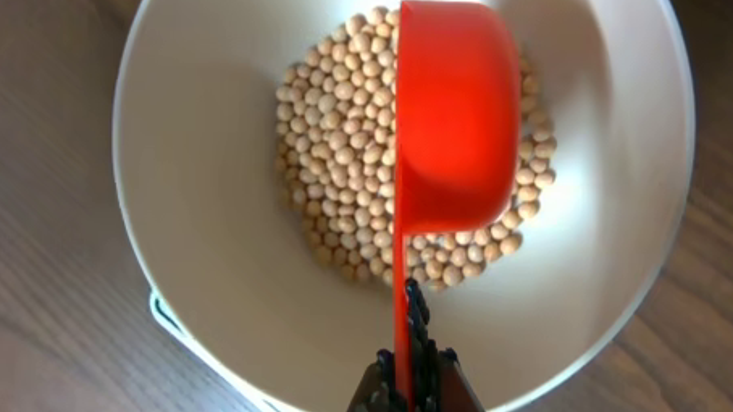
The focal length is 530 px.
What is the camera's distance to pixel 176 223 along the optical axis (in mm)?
181

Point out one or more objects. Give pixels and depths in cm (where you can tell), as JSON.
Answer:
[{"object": "red scoop", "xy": [454, 117]}, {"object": "bowl", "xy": [207, 134], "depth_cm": 19.4}]

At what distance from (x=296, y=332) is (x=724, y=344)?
18.0 cm

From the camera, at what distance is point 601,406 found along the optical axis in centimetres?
22.9

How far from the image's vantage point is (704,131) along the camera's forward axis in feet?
0.692

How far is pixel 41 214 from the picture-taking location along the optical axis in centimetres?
31.1

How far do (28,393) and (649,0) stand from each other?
372 millimetres

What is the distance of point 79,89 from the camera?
29.8cm

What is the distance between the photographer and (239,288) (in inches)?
7.33

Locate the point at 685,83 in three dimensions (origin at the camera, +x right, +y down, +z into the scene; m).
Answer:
(0.077, -0.030, 0.121)

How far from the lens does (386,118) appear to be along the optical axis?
20.2 cm

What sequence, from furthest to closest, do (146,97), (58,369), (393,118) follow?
(58,369) > (393,118) > (146,97)

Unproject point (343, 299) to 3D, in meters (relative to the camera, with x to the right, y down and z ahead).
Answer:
(-0.009, 0.037, 0.206)

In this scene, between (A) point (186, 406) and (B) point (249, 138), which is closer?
(B) point (249, 138)

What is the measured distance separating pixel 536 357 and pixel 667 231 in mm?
50

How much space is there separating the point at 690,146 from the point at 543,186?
0.071m

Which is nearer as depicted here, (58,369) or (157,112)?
(157,112)

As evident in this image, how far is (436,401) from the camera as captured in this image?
0.072m
